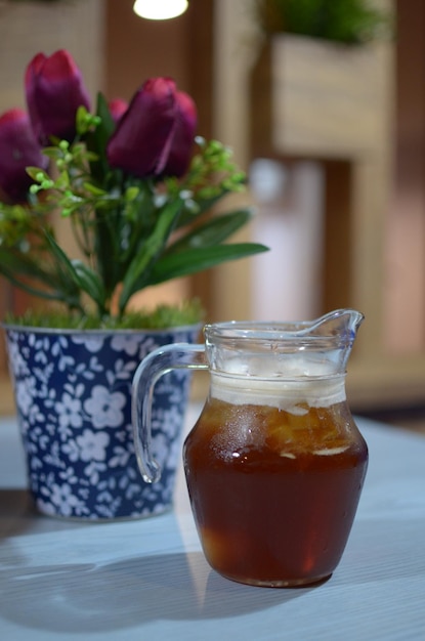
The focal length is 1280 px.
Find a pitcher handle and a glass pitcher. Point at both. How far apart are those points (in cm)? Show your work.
Pitcher handle: pixel (146, 393), depth ~ 64.0 cm
Glass pitcher: pixel (266, 446), depth ~ 59.0 cm
Offset across the image ~ 6.2 cm
Depth offset = 64.0 - 59.0 = 5.0 cm
Straight-line distance = sqrt(offset across the image**2 + depth offset**2) = sqrt(6.2**2 + 5.0**2) = 8.0 cm
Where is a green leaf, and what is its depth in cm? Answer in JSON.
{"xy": [200, 260], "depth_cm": 72.2}
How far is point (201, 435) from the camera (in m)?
0.614
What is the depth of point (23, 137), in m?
0.719
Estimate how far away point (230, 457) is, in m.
0.594
